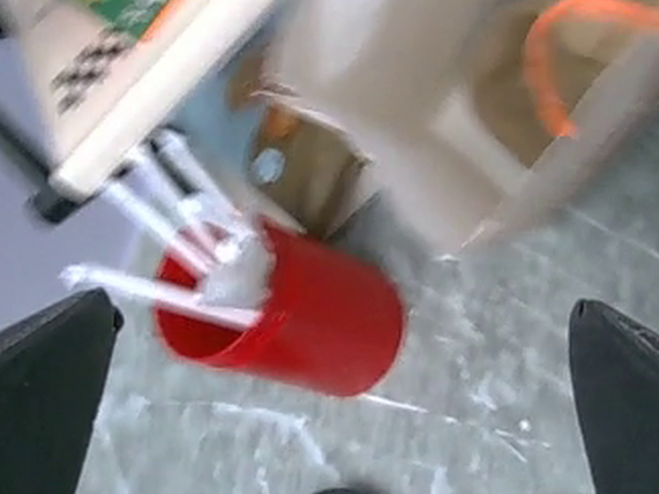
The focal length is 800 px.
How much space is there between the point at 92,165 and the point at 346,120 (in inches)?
8.72

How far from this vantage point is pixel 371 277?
23.46 inches

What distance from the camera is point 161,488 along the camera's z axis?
0.702 m

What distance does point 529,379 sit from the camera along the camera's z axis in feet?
1.740

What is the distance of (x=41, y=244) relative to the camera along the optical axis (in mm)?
761

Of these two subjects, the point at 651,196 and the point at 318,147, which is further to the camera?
the point at 318,147

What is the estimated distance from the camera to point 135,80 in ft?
1.611

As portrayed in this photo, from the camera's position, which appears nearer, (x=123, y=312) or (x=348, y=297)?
(x=348, y=297)

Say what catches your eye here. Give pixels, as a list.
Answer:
- white paper bag [393,35]

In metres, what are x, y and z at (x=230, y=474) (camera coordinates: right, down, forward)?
(-0.080, 0.186, 0.660)

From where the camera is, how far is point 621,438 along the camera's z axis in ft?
0.389

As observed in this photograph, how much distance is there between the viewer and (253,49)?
689mm

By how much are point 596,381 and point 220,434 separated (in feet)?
1.903

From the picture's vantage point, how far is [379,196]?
0.649 metres

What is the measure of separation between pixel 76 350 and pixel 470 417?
0.447 metres

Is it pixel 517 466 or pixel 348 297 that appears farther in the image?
pixel 348 297

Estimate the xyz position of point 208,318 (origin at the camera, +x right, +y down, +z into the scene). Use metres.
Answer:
(-0.084, 0.049, 0.562)

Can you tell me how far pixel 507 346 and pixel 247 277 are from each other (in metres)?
0.189
